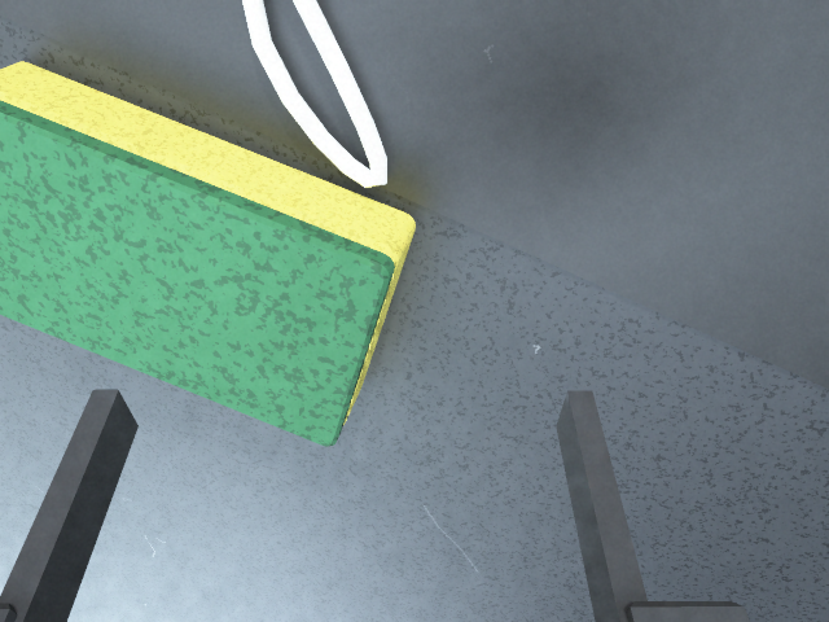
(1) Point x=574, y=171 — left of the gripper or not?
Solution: No
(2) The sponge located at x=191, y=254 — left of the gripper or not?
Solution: Yes
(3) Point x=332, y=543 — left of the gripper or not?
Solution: Yes
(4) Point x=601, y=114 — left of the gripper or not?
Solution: No
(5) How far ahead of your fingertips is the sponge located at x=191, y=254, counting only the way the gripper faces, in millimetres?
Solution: About 48 millimetres
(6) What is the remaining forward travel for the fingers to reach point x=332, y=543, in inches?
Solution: About 2.0 inches
